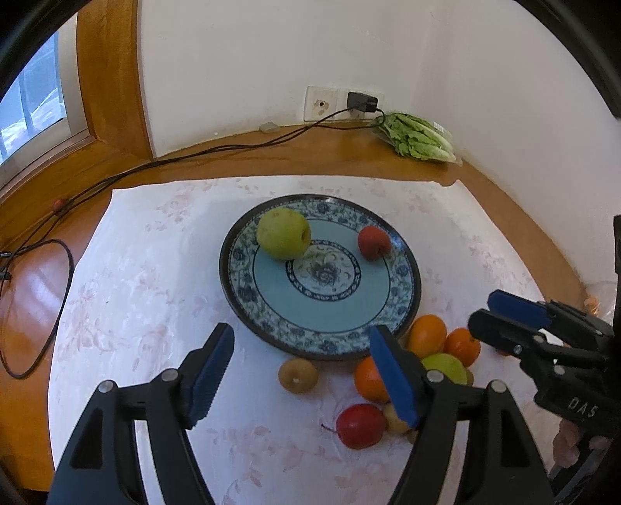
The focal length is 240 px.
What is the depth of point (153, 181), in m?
0.290
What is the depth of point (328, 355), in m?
0.149
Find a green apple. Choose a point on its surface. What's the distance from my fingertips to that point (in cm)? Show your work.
Where the fingertips would meet: pixel (301, 329), depth ≈ 13.1 cm
Green apple: pixel (283, 232), depth ≈ 18.1 cm
Ahead = object depth - fingertip depth = 18.1 - 13.1 = 5.0 cm
Right of the fingertips ≈ -1.4 cm
Down from the fingertips ≈ -6.2 cm
Distance = √(ahead² + right² + down²) = √(5.0² + (-1.4)² + (-6.2)²) = 8.1 cm
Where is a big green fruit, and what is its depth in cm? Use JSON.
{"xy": [447, 363], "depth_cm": 12.8}
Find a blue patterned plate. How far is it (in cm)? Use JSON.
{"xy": [315, 305], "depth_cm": 18.5}
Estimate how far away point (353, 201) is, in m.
0.289
